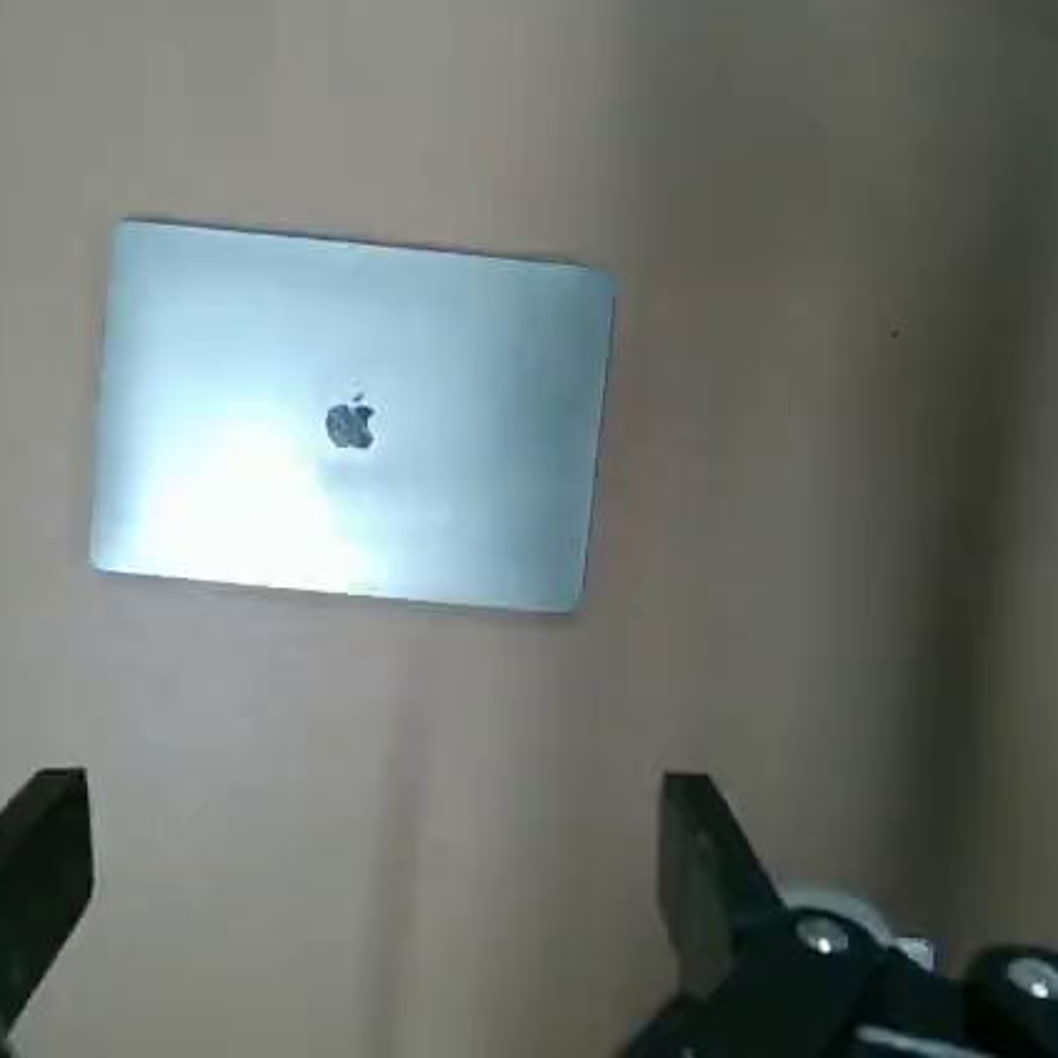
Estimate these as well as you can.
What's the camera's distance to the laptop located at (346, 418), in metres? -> Looks like 0.597 m.
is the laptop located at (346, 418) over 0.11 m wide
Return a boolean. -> True
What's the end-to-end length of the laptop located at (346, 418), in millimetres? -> It's about 305 mm long.
